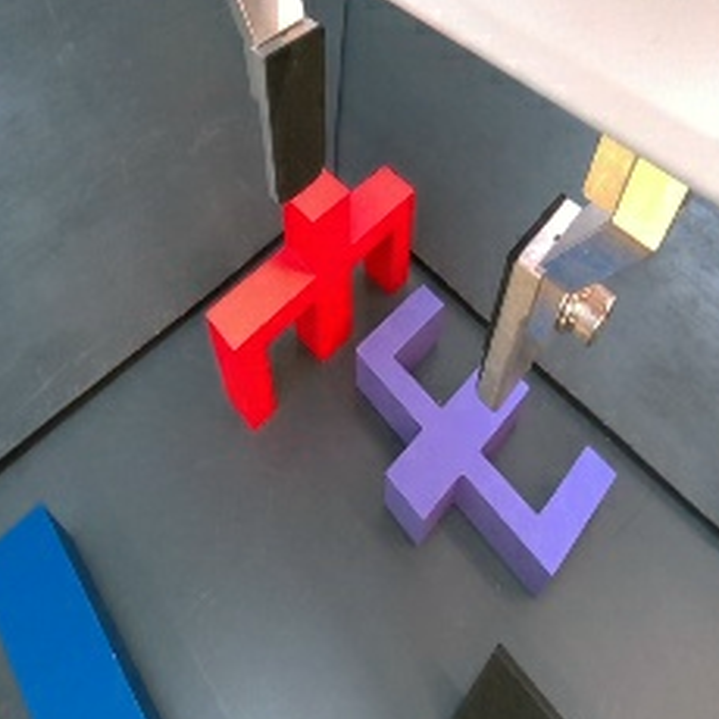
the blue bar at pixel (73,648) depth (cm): 23
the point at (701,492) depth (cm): 30
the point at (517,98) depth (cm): 35
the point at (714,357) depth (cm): 29
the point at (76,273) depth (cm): 33
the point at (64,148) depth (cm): 32
